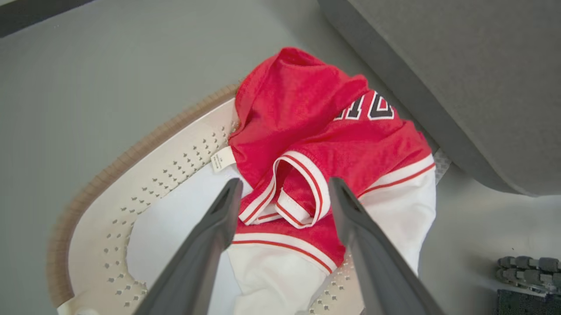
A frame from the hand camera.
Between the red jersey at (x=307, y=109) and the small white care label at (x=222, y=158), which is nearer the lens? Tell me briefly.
The red jersey, it seems.
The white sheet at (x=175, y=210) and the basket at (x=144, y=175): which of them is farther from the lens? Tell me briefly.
Probably the white sheet.
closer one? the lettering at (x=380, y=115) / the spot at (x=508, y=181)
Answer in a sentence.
The closer one is the lettering at (x=380, y=115).
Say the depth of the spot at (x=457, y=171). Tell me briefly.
Approximately 43.2 centimeters.
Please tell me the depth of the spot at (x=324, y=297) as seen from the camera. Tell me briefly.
Estimated at 23.3 centimeters.
